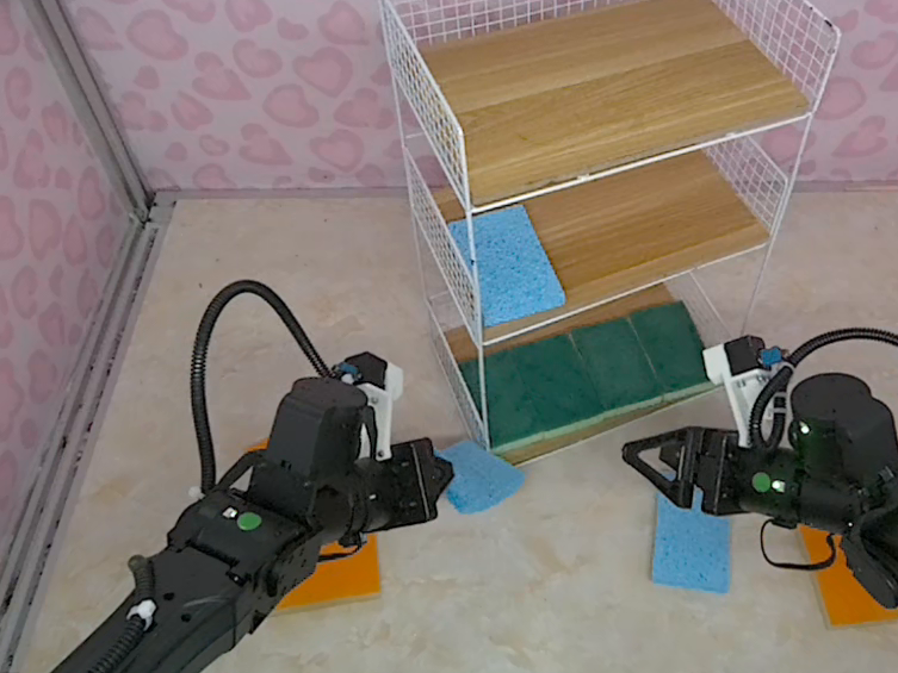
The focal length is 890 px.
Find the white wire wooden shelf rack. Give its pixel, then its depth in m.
(588, 128), 0.700 m
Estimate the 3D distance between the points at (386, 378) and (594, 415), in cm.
29.4
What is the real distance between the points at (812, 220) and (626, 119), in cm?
58.6
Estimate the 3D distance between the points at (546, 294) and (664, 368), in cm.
28.4
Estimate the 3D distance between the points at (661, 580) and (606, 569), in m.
0.057
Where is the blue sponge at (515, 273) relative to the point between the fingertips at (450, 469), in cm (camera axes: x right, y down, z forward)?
6.1, -18.1, -1.8
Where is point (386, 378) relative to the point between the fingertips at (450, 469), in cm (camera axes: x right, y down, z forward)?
-5.0, -9.1, -5.2
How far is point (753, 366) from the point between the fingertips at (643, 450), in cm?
13.4
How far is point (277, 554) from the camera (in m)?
0.580
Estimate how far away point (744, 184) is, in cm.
85.3
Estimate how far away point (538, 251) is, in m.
0.820
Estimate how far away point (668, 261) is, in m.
0.826
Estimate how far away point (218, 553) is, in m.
0.566
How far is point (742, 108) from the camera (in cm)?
71.7
